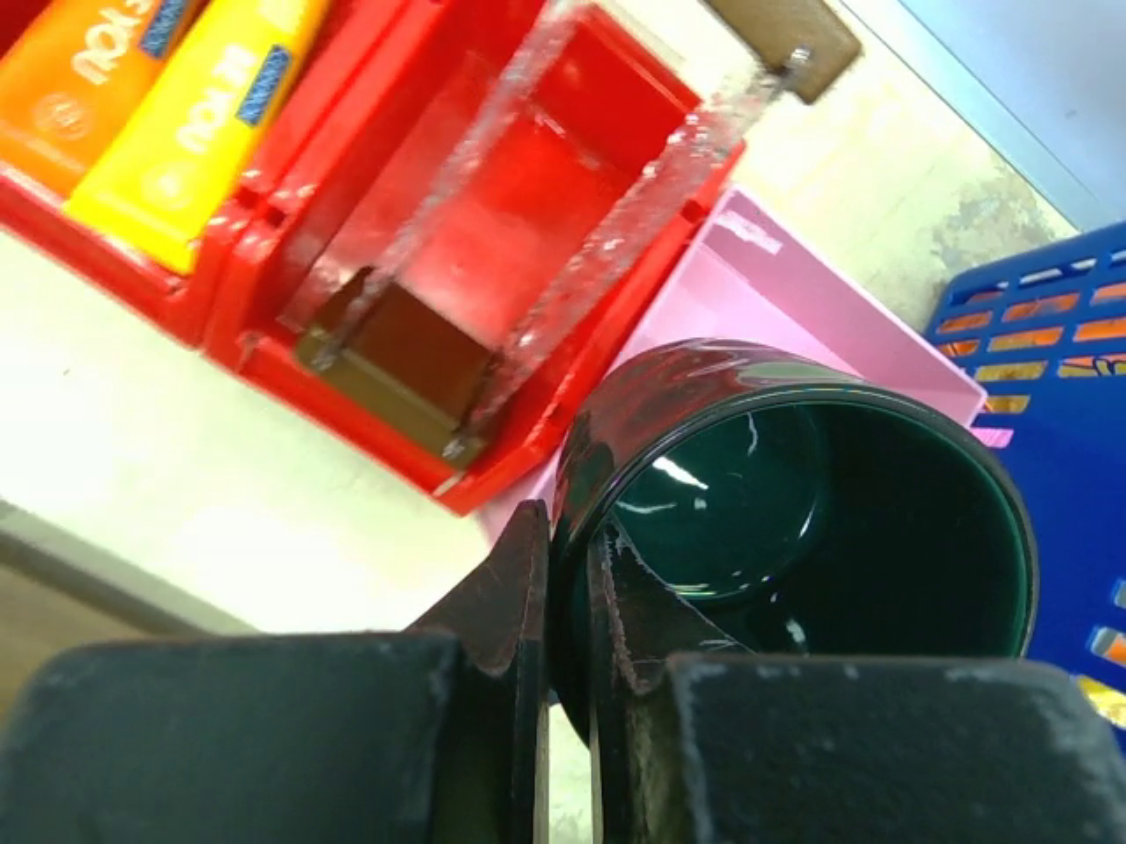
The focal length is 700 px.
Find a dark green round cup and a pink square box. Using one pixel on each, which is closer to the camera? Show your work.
Dark green round cup: pixel (815, 509), depth ≈ 18.1 cm
Pink square box: pixel (748, 282), depth ≈ 33.9 cm
Compare the depths: 18.1 < 33.9
Closer to the camera: dark green round cup
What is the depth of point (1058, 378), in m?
0.270
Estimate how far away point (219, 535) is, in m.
0.295
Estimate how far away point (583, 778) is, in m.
0.351
